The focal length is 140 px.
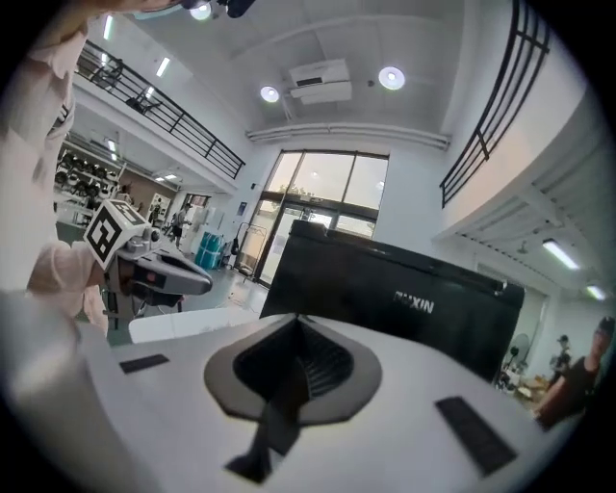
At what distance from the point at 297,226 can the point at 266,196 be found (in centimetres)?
459.0

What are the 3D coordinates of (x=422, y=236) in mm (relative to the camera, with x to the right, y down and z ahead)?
(2508, -163, 2504)

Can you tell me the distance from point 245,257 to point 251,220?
3.942ft

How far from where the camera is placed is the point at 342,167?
12.358ft

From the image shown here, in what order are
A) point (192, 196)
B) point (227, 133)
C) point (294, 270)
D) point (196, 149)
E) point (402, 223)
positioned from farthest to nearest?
1. point (192, 196)
2. point (227, 133)
3. point (196, 149)
4. point (402, 223)
5. point (294, 270)

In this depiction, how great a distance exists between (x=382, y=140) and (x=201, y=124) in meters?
5.061

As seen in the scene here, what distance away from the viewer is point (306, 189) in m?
4.011

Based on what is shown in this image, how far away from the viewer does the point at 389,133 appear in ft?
9.243

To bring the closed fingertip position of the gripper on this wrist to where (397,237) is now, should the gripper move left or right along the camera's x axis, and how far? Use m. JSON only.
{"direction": "right", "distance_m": 2.045}

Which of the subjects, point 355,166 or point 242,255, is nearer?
point 355,166

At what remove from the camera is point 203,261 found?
3.317 m

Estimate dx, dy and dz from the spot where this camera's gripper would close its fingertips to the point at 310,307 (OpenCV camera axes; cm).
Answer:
(1.9, 3.4, 8.3)

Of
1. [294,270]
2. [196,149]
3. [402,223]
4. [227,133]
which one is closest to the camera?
[294,270]

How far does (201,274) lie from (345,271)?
0.738 ft

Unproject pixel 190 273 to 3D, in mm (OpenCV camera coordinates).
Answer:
(-172, 46, 191)

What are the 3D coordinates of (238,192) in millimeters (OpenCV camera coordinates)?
(-2158, -1784, 4579)

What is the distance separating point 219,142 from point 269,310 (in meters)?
5.351

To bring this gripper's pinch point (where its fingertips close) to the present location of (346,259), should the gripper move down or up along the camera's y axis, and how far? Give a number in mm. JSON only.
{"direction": "up", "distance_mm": 33}

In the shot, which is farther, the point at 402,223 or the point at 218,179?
the point at 218,179

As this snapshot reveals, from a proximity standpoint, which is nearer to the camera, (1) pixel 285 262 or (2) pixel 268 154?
(1) pixel 285 262

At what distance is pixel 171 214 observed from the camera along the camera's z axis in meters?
6.023

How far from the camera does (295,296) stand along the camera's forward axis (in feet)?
0.668

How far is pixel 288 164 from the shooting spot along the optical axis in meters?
4.485

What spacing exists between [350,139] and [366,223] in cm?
247.3

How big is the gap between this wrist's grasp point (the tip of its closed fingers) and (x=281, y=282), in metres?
0.117

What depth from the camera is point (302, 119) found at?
13.043 ft

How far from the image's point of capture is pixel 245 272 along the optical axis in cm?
383.4
